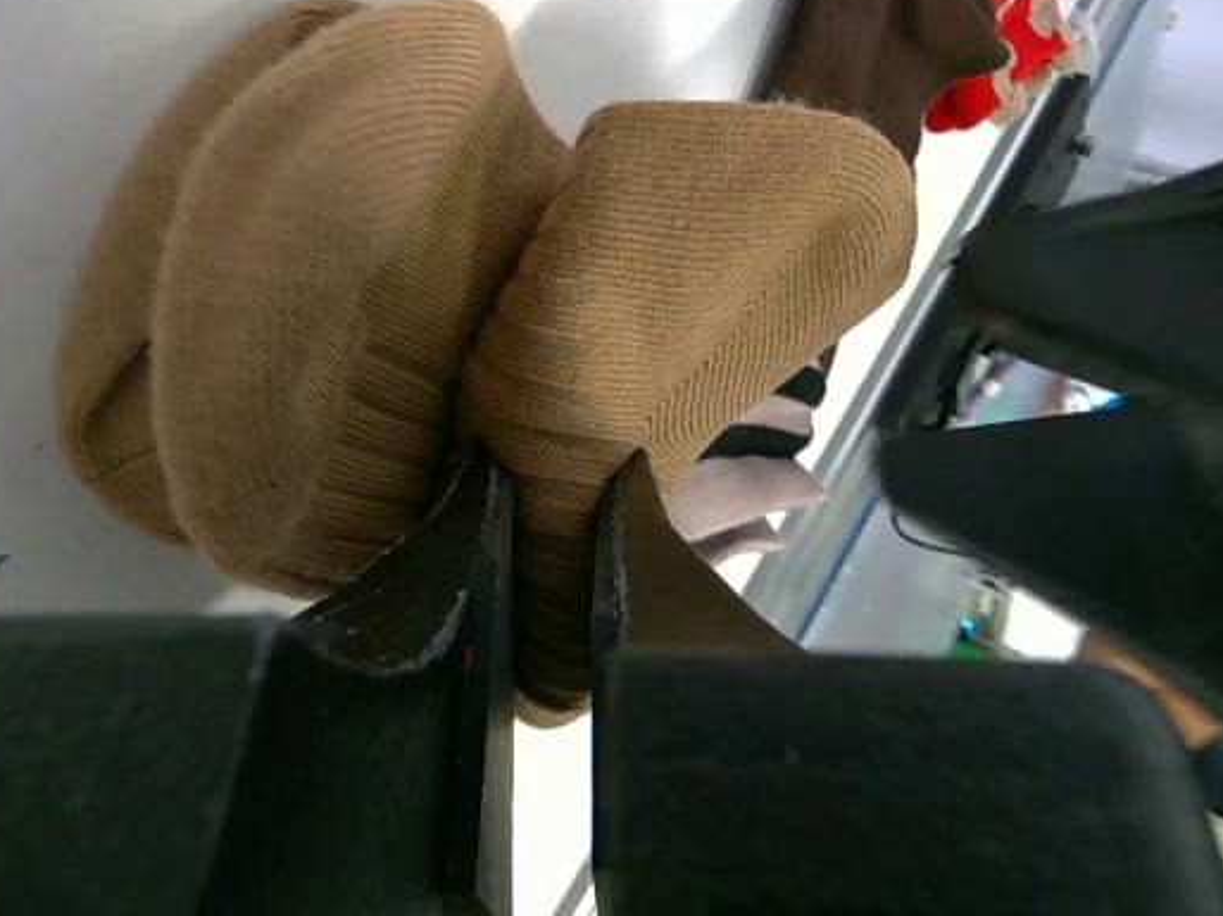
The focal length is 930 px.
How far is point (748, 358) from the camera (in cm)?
13.3
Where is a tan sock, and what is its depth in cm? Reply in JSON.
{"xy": [717, 239], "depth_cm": 11.8}
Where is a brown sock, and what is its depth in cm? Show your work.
Location: (362, 201)
Edge pixels: (214, 563), (447, 0)
Size in the image = sqrt((447 - 214)^2 + (563 - 0)^2) = 609 px
Real size ≈ 7.0 cm
Depth = focal length * real size / size in the image = 930 * 7.0 / 609 = 10.7 cm
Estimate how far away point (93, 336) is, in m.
0.10
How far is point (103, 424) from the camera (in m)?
0.10
